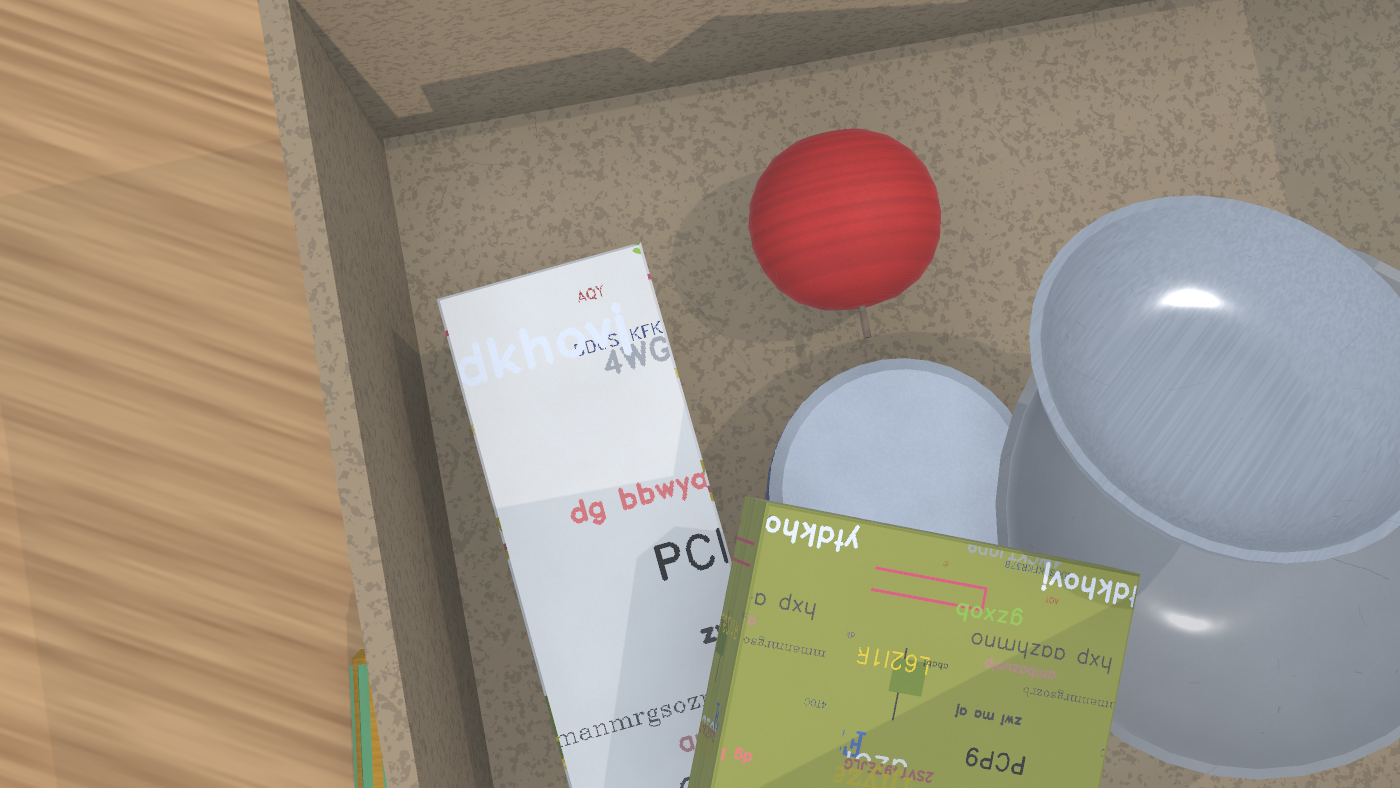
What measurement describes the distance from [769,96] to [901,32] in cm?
4.9

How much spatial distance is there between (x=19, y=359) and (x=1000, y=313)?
1.074ft

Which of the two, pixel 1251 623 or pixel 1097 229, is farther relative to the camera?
pixel 1251 623

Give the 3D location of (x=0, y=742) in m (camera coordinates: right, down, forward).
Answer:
(-0.229, 0.114, 0.686)

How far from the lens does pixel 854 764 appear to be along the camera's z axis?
1.814 ft

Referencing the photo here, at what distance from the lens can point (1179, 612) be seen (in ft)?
2.086

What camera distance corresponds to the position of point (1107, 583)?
0.567 meters

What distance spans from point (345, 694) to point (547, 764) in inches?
2.77

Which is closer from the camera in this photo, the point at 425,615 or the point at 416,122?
the point at 425,615

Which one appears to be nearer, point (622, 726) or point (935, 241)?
point (622, 726)

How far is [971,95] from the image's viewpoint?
27.86 inches

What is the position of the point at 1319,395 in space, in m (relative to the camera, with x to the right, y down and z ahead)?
(0.172, 0.000, 0.581)

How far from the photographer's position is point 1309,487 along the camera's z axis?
56.5cm

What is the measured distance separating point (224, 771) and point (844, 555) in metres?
0.249

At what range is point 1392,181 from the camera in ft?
2.311

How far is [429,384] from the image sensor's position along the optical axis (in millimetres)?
697

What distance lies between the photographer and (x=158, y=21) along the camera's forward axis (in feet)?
2.341
